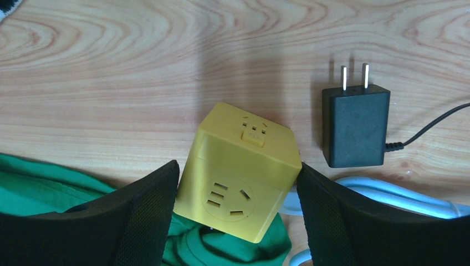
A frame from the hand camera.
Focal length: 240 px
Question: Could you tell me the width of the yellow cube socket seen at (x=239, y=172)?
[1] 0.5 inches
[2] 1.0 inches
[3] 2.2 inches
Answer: 3

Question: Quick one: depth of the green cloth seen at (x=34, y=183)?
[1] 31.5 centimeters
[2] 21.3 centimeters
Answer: 2

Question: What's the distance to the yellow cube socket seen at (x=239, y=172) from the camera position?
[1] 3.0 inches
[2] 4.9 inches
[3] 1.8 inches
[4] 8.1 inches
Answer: 2

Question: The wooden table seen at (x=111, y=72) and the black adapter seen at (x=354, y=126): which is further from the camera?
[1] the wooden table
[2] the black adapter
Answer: 1

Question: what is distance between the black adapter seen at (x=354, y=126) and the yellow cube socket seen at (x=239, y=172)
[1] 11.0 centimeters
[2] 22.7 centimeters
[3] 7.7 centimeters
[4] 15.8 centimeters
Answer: 3

